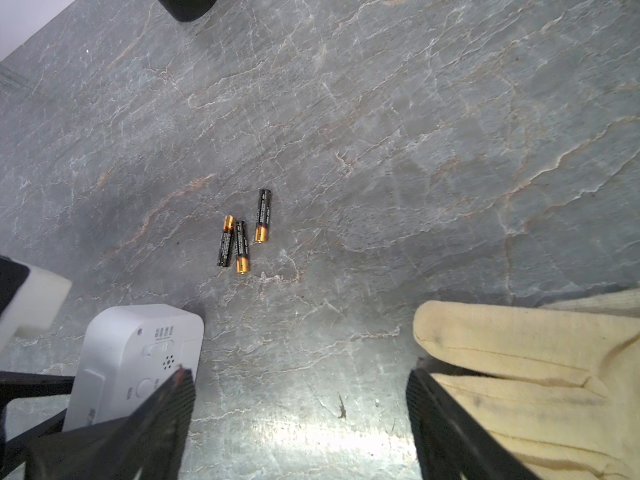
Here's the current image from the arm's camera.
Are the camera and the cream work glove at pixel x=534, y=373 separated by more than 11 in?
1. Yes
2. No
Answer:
2
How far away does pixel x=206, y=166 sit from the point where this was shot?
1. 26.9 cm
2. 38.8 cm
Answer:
1
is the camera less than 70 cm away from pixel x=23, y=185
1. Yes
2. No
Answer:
1
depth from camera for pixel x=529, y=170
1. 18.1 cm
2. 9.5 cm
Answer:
1
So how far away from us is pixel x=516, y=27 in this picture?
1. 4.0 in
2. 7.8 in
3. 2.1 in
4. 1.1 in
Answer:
2
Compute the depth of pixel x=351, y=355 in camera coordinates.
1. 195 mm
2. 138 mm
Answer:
1
